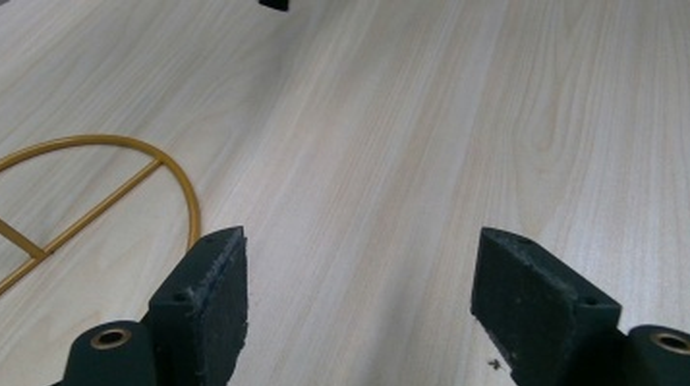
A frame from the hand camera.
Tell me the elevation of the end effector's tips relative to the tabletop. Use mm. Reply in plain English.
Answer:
The tips are 64 mm up.
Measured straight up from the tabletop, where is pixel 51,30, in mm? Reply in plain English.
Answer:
Its height is 0 mm.
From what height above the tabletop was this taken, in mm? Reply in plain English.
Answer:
The camera is at 163 mm.
